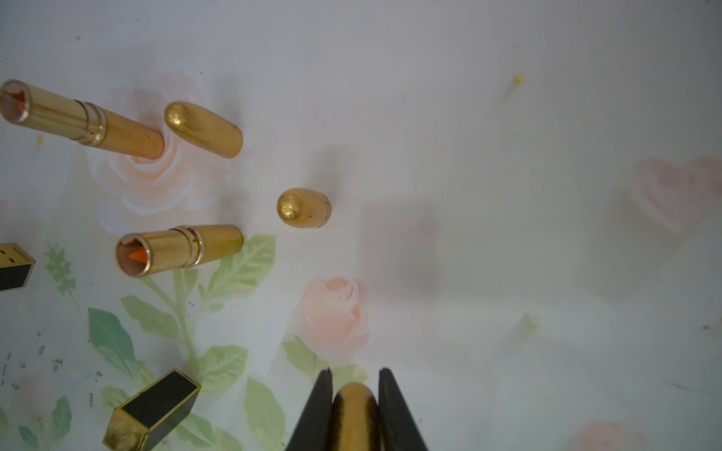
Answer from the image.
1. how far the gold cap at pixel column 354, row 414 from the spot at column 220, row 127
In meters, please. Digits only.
0.134
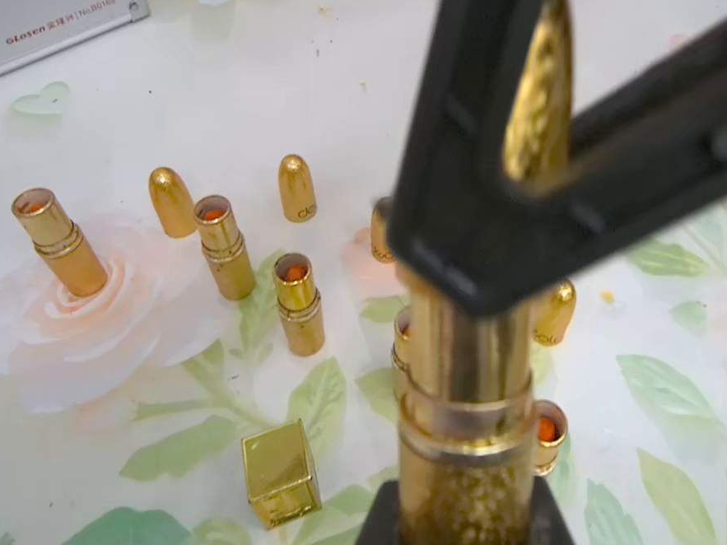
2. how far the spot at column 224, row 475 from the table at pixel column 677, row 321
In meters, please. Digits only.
0.240
